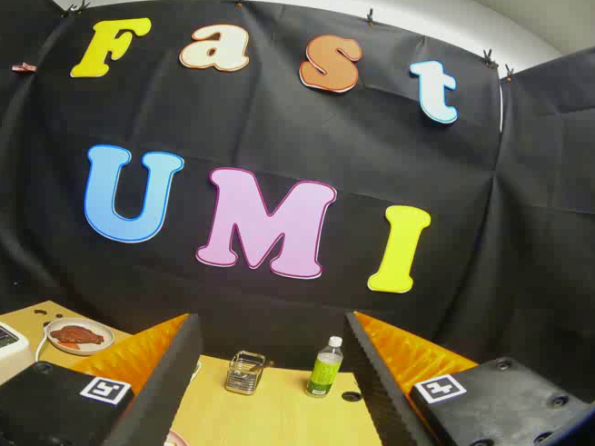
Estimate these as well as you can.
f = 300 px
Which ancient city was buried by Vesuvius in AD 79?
Pompeii was buried by the eruption of Vesuvius in AD 79, as was nearby Herculaneum.
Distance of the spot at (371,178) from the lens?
roughly 0.818 metres
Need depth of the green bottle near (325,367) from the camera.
roughly 0.593 metres
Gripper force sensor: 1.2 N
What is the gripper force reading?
The gripper force reading is 1.2 N.
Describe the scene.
A gripper with two dark-edged orange fingers, each beside a black-and-white square marker, reaches over a light wooden table. A few items sit on the table, including a bottle, a small metallic object and a plate with something brown on it. Behind it hangs a black cloth with large colourful letters spelling "Fast UMI".
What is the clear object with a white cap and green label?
A plastic bottle.
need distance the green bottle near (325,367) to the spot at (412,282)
roughly 0.417 metres
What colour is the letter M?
The letter M is pinkish purple.
